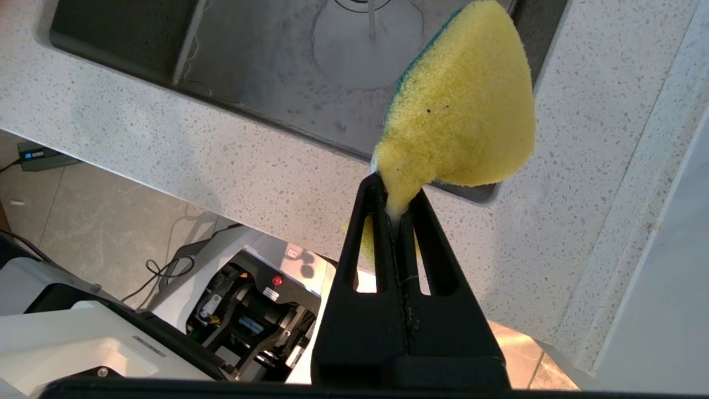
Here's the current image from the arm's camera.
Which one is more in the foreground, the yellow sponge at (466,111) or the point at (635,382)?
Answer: The yellow sponge at (466,111)
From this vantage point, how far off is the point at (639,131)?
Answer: 12.7 in
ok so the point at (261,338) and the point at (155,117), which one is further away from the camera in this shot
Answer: The point at (261,338)
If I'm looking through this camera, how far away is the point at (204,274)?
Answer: 41.4 in
